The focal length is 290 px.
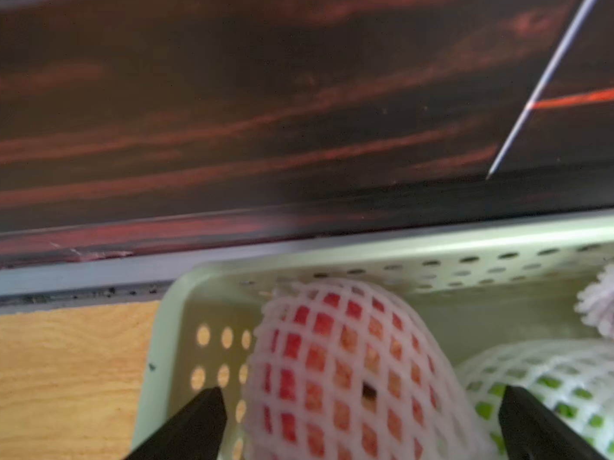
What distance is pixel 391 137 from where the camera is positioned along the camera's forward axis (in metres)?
0.111

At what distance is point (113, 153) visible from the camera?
0.128 metres

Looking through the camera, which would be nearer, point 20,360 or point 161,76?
point 161,76

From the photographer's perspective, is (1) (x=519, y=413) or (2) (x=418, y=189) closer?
(1) (x=519, y=413)

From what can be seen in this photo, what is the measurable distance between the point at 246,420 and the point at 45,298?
0.245 m

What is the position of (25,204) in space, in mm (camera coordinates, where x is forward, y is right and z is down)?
(172, -137, -11)

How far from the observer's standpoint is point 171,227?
201mm

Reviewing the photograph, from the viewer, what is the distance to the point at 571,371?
91 mm

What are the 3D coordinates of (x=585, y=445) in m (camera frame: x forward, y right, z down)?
(0.053, 0.060, 0.044)

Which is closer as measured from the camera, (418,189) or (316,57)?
(316,57)

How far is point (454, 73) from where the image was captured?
0.271 ft

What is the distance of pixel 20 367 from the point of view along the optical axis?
0.221 meters

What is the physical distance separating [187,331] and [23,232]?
166 mm

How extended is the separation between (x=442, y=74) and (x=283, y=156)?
2.64 inches

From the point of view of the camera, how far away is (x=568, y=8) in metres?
0.063

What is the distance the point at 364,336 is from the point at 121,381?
17.6 cm

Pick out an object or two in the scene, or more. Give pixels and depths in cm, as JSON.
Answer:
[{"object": "netted green apple", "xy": [560, 374], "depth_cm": 9.2}]

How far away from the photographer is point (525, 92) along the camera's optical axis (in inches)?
3.40
